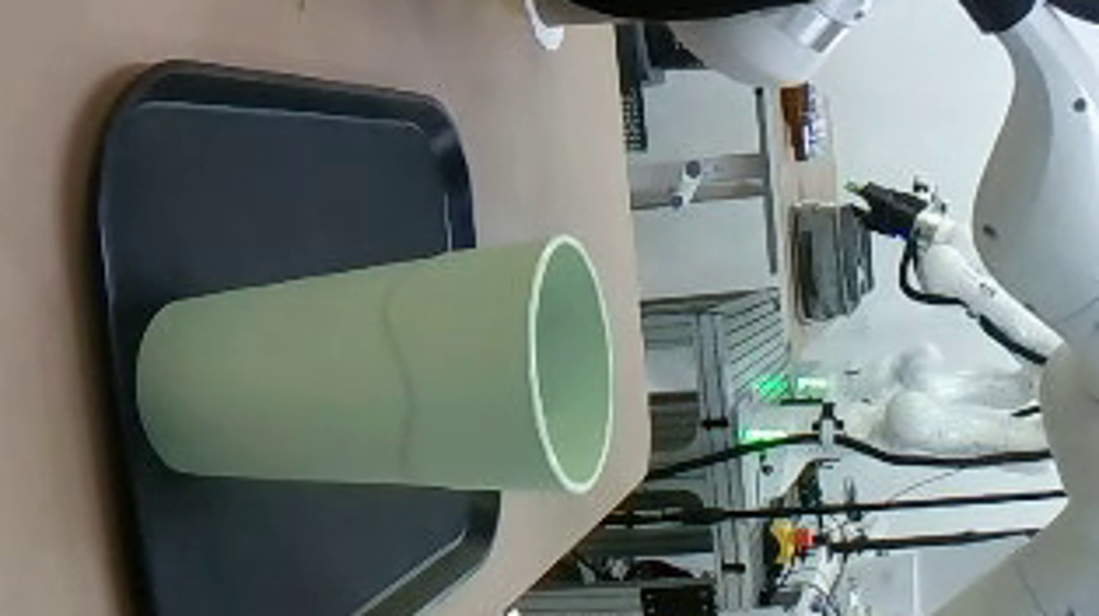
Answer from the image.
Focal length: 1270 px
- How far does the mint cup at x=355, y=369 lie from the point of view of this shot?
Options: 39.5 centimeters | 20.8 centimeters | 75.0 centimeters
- 39.5 centimeters
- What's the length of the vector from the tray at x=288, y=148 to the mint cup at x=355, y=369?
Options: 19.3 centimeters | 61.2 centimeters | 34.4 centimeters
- 19.3 centimeters
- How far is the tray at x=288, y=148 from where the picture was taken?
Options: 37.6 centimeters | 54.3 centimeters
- 54.3 centimeters
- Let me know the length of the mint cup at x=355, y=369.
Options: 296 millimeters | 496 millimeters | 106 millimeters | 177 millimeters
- 177 millimeters
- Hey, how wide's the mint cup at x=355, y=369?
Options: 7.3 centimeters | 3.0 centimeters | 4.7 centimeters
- 7.3 centimeters
